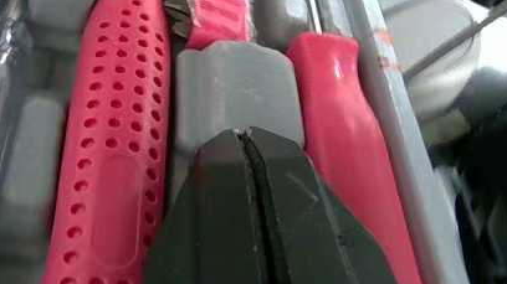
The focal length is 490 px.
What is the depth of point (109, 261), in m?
0.081
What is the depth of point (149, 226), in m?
0.088
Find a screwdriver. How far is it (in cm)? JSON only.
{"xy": [346, 145], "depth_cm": 10.5}
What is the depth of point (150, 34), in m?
0.114
